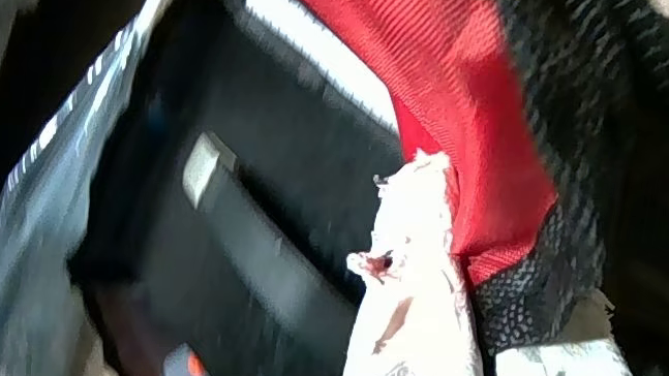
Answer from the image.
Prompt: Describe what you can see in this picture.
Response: A blurry close-up shows a dark surface with a long dark strip that has a pale end, beside red fabric, black mesh-like material and a crumpled whitish wrapper-like object.

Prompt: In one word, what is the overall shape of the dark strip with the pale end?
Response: Elongated

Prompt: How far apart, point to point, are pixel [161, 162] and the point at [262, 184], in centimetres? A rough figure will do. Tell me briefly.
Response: About 10 centimeters, straight-line.

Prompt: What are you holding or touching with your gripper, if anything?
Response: It's unclear; no gripper is clearly visible.

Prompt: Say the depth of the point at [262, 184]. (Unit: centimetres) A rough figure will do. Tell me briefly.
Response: About 33 centimeters from the camera.

